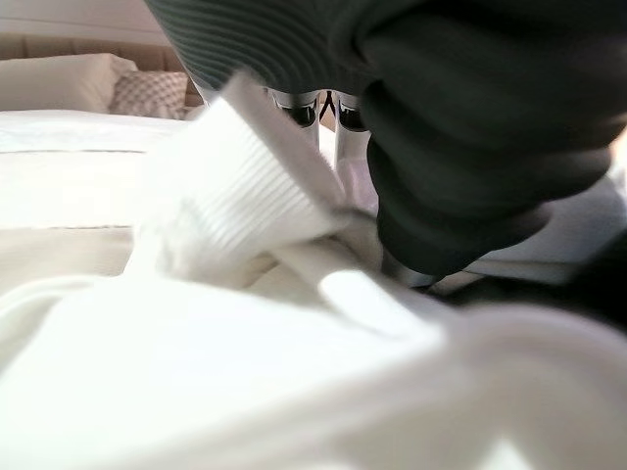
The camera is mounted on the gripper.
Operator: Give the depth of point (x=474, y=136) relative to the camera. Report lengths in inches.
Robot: 1.8 in
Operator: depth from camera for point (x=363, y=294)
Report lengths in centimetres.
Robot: 7.6 cm
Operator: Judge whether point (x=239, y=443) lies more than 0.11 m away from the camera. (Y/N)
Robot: N
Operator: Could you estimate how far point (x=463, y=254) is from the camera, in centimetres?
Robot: 6.5 cm
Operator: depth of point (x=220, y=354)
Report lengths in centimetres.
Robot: 7.9 cm
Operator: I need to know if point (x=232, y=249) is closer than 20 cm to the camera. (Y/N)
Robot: Y
